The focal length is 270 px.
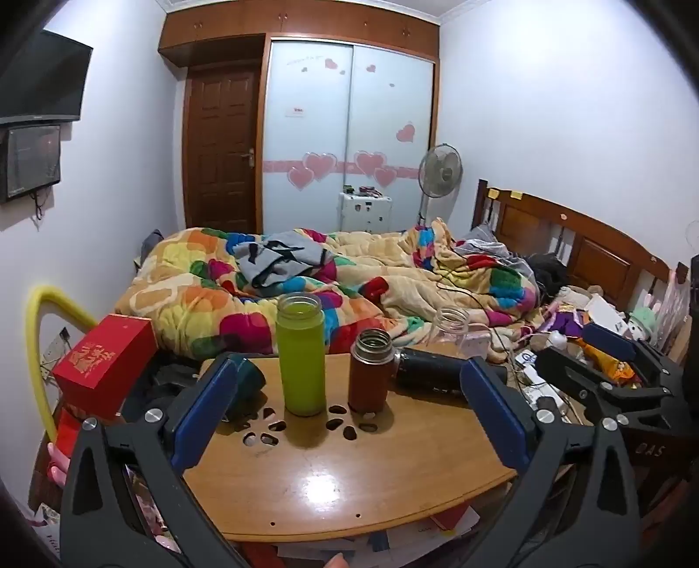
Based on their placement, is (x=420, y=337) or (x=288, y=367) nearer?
(x=288, y=367)

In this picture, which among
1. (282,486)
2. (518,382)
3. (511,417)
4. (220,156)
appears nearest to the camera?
(511,417)

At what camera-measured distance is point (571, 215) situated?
0.980 meters

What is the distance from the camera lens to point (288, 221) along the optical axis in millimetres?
2246

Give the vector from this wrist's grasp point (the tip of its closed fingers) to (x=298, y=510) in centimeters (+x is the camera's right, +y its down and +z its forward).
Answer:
(-6.0, 23.0, 9.3)

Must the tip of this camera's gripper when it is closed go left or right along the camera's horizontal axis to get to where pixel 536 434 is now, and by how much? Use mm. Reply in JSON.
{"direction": "right", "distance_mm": 58}

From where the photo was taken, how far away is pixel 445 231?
3.719ft

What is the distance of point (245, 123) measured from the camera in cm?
223.9

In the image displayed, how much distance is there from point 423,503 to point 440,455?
82 millimetres

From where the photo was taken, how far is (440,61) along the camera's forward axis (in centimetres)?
180.5

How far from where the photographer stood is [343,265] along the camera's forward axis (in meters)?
0.963

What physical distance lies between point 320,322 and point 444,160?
6.168 ft

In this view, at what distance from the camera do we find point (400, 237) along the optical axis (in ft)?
4.173

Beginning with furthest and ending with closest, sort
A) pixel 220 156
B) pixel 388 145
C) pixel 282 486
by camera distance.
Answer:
pixel 220 156, pixel 388 145, pixel 282 486

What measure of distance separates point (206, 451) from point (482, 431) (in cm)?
40.7

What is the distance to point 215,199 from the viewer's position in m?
2.496

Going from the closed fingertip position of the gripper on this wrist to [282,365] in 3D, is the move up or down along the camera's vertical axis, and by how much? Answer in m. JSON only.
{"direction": "down", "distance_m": 0.073}

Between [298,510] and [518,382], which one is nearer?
[298,510]

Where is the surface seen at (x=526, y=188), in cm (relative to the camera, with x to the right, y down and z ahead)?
(104.8, -56.3, 127.7)

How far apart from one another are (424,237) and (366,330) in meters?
0.904

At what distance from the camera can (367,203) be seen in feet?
6.147

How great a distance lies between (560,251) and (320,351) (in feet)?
4.616

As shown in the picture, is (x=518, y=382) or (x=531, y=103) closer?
(x=518, y=382)

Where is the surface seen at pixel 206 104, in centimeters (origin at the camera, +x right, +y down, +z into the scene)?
(-147.8, -184.0, 202.5)

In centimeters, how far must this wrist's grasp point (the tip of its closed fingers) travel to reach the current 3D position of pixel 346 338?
56.4

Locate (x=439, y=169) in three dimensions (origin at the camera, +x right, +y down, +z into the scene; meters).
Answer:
(0.651, -0.829, 1.770)

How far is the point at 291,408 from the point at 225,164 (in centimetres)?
273.6
